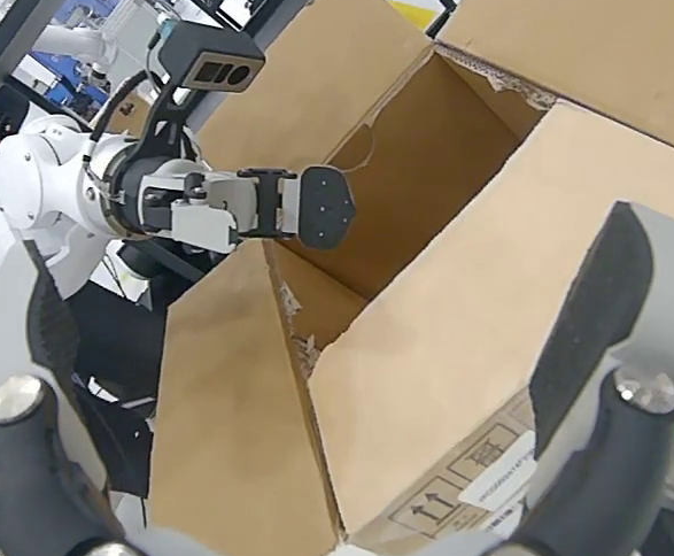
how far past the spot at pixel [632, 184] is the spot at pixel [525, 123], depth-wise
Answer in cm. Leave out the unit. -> 23.9
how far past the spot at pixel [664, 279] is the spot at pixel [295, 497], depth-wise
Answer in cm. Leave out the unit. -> 23.1
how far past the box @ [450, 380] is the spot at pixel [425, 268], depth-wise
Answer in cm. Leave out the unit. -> 5.6
